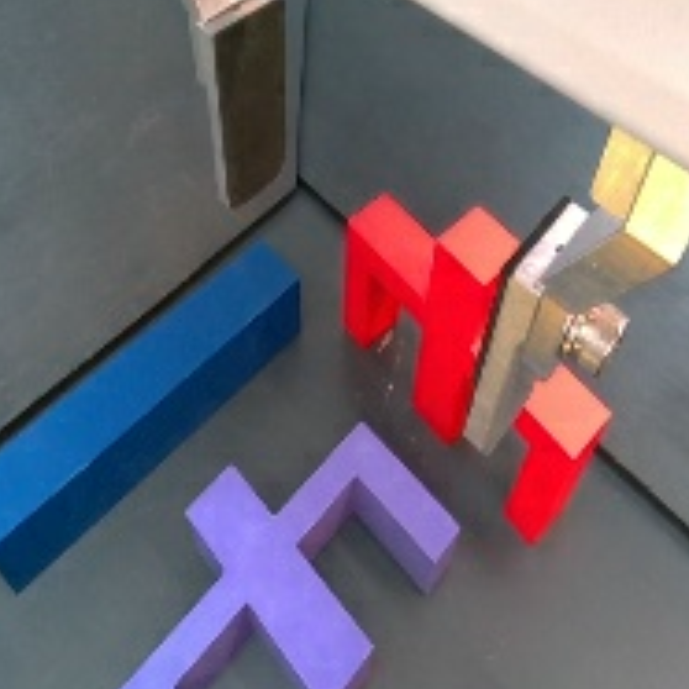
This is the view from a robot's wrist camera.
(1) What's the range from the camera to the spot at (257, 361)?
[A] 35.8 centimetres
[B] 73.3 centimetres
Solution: A
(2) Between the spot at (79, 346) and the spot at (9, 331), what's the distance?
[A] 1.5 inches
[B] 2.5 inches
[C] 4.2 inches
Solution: A
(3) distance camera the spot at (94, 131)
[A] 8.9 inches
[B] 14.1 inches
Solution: B
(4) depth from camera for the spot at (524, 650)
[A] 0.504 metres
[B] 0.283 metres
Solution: B
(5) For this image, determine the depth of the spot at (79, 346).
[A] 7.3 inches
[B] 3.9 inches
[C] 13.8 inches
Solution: C
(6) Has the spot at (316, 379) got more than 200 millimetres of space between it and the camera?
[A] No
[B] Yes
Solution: B
